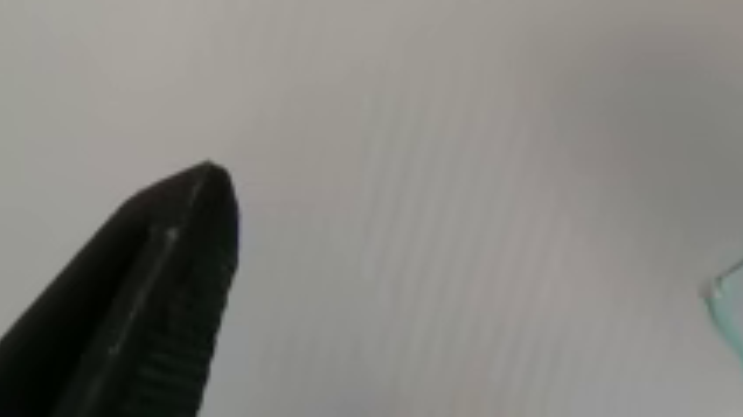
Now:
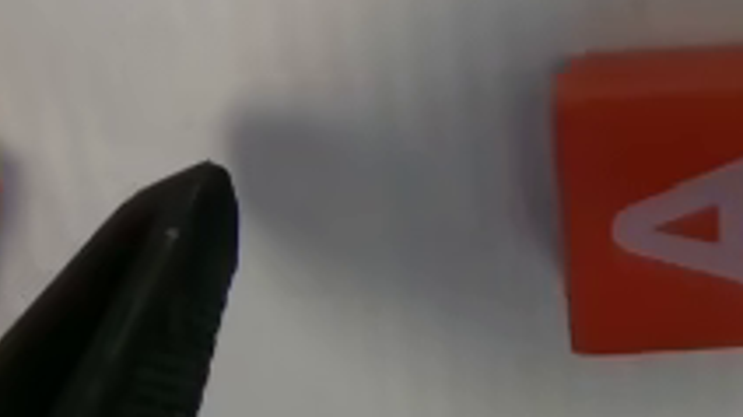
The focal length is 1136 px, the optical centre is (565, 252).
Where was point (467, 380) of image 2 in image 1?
out of view
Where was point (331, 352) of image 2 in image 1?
out of view
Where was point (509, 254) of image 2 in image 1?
out of view
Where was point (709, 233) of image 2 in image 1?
out of view
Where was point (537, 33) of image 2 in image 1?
out of view
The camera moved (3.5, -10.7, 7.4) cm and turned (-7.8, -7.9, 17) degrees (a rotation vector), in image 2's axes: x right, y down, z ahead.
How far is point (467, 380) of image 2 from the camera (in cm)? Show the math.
In image 1: out of view, so can't triangulate
Depth: about 14.3 cm
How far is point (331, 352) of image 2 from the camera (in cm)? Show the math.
In image 1: out of view, so can't triangulate
Depth: about 14.1 cm
